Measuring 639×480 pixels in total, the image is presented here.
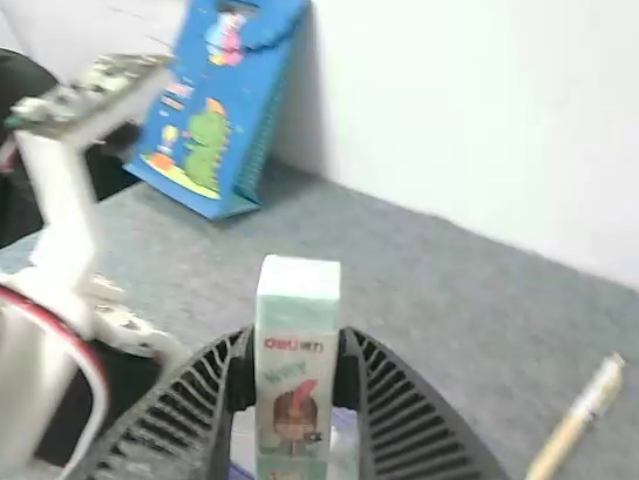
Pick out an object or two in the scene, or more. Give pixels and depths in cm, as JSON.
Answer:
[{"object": "eraser box", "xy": [297, 416], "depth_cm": 12.0}, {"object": "blue gift bag", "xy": [219, 97], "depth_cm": 62.5}]

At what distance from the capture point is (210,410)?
0.310 ft

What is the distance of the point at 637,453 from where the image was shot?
342 millimetres

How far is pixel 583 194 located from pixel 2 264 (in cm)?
59.7

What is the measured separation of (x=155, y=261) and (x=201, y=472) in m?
0.499

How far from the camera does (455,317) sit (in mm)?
452

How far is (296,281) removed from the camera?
110 mm

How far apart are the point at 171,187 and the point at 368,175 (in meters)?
0.243

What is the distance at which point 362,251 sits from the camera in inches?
21.07

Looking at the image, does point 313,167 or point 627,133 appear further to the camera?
point 313,167

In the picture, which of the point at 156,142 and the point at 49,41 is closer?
the point at 156,142

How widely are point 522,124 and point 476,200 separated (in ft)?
0.330

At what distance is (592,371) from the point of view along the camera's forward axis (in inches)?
15.57

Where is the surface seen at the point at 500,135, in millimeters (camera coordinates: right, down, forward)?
(175, -101, 509)

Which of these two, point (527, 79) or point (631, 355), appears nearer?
point (631, 355)

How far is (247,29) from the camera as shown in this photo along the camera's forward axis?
1.979 feet

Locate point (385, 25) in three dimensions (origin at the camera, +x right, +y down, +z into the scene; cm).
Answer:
(6.6, -21.7, 53.5)

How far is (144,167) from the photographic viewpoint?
692 mm
